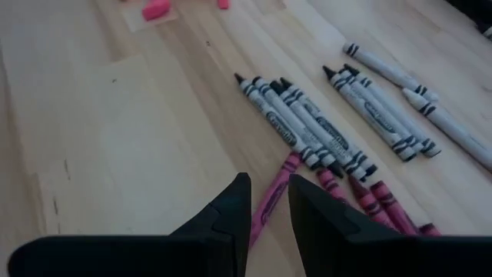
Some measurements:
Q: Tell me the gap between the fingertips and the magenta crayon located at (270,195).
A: Approximately 4.4 cm.
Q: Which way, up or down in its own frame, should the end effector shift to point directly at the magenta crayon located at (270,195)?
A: Down.
